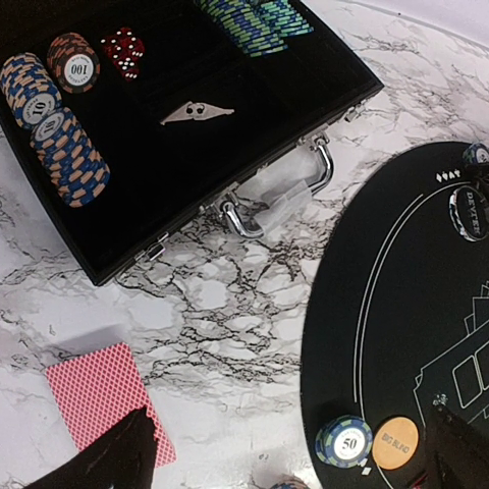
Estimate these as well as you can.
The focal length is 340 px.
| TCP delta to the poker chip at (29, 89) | 18.6 cm to the left, 11.8 cm up and 15.0 cm forward |
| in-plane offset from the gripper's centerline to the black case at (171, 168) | 8.2 cm to the left and 4.5 cm up |
